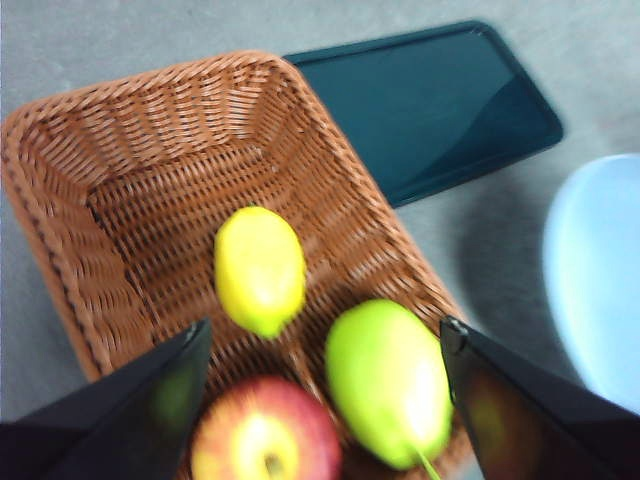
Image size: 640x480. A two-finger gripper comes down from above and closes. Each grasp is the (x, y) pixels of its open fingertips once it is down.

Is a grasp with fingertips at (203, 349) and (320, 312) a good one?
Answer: No

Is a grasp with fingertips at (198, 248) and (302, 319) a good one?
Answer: Yes

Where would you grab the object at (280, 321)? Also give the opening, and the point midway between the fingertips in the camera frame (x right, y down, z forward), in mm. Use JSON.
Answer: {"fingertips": [[196, 284], [313, 271]], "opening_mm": 75, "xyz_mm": [-45, 24, 291]}

